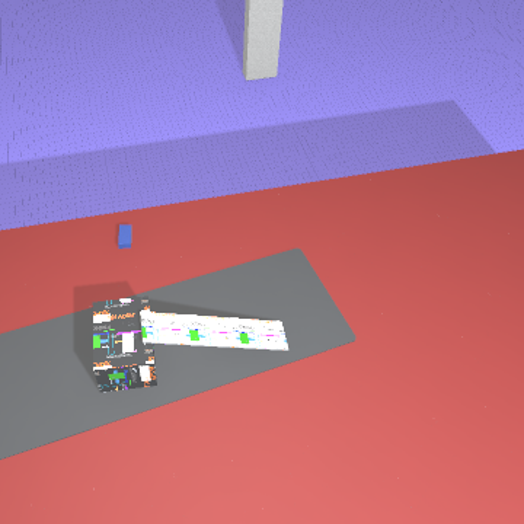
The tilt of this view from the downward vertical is 41 deg.
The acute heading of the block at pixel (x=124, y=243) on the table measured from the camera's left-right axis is 84 deg.
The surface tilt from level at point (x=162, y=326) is 17 deg.
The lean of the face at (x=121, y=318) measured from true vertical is 90 deg.
